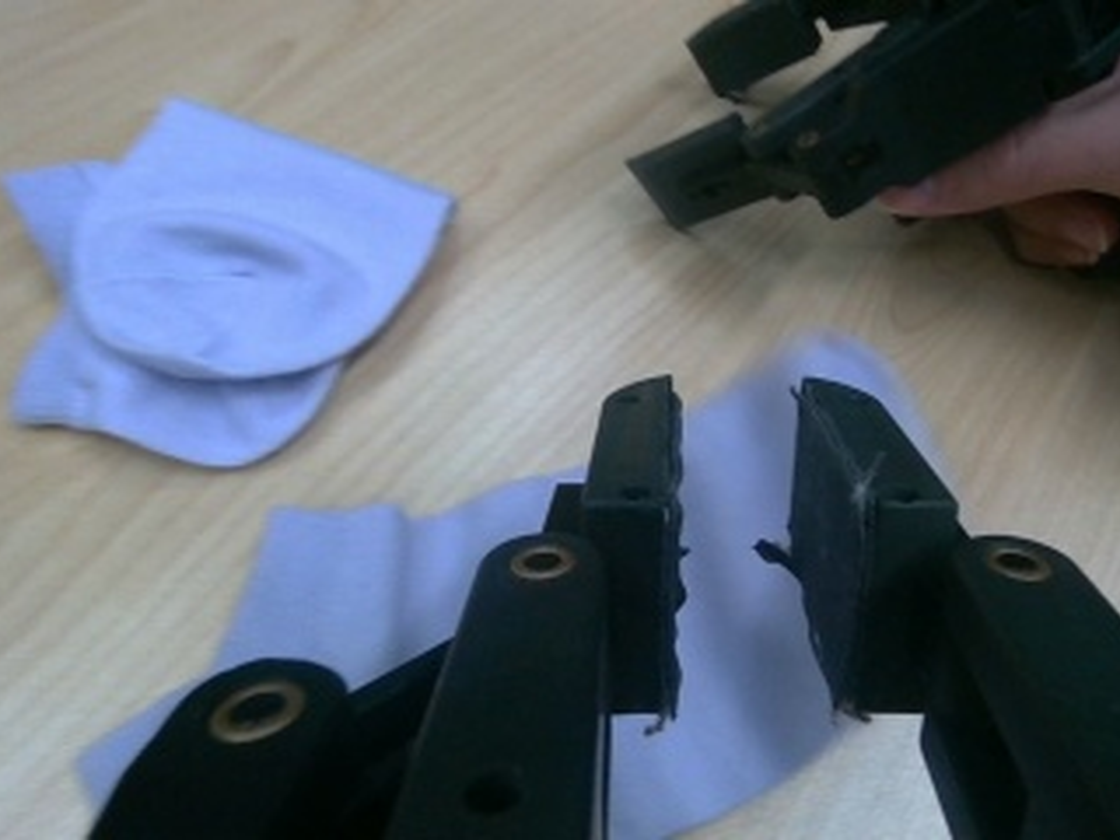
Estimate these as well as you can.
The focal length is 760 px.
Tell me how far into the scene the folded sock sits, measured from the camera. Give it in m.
Looking through the camera, the folded sock is about 0.186 metres away.
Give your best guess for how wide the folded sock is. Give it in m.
The folded sock has a width of 0.086 metres.
